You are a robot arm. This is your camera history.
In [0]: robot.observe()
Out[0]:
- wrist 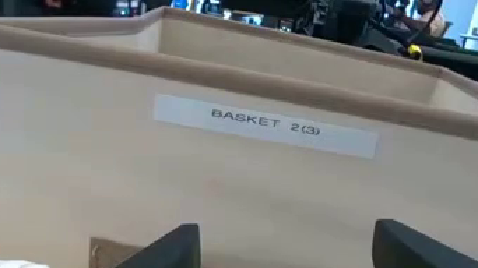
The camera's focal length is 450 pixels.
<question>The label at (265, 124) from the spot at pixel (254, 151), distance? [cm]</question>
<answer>1.3 centimeters</answer>
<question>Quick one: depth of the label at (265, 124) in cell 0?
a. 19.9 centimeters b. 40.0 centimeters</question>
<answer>a.</answer>
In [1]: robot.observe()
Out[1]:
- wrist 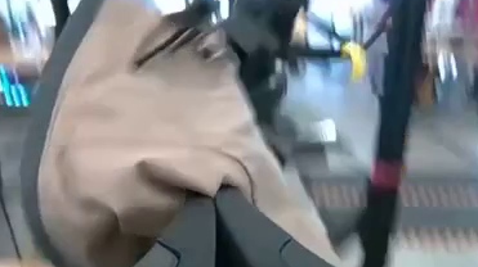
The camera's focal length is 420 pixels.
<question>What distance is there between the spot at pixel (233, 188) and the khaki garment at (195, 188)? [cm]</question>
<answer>1.0 centimeters</answer>
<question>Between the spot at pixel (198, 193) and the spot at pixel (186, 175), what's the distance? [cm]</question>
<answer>0.5 centimeters</answer>
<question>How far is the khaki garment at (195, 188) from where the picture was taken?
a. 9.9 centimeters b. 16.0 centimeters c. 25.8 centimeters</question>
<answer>a.</answer>
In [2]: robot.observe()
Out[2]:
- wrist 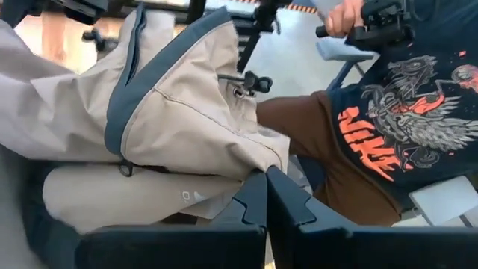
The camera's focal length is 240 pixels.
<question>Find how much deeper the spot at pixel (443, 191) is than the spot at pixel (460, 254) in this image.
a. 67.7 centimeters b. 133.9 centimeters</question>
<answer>a.</answer>
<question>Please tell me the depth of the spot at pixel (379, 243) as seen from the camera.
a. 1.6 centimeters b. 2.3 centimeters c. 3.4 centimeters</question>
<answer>c.</answer>
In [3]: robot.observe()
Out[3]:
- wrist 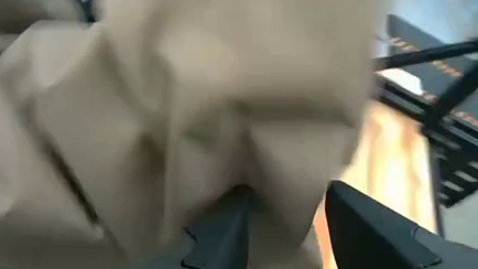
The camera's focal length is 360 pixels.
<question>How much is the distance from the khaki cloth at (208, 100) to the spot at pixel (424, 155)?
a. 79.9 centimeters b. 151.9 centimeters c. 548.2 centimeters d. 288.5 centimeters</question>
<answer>a.</answer>
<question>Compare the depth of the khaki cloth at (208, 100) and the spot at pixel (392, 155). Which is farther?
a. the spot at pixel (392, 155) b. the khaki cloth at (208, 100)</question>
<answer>a.</answer>
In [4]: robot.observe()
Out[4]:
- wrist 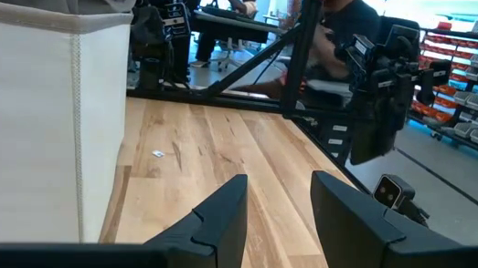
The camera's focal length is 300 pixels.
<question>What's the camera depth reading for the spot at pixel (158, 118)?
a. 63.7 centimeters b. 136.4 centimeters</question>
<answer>a.</answer>
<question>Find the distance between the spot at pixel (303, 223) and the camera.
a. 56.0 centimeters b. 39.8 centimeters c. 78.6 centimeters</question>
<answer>b.</answer>
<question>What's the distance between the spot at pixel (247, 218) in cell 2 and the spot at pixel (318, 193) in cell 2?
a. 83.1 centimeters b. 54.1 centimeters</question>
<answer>a.</answer>
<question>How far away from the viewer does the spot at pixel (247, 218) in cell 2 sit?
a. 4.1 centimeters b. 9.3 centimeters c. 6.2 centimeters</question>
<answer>c.</answer>
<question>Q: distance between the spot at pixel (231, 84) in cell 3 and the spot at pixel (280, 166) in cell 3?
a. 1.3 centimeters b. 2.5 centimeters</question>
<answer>b.</answer>
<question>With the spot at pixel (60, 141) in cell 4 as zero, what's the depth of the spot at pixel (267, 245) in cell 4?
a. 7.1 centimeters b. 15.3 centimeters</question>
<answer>b.</answer>
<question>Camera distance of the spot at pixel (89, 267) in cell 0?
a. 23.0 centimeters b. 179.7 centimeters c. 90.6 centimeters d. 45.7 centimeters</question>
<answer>a.</answer>
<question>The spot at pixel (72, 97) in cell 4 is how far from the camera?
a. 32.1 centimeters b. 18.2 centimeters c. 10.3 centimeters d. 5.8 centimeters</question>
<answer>b.</answer>
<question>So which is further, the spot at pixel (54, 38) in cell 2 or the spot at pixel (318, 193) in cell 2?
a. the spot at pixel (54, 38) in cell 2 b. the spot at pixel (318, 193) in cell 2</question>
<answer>b.</answer>
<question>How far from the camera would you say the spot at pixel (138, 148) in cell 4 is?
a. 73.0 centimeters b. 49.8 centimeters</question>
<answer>b.</answer>
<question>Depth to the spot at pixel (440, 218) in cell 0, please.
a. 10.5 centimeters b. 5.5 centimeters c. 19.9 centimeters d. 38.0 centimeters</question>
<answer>c.</answer>
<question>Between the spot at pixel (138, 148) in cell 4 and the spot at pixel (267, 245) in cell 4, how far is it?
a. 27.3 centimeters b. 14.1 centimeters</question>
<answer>a.</answer>
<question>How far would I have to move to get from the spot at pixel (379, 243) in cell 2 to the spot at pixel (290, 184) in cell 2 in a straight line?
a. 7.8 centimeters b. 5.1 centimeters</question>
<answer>b.</answer>
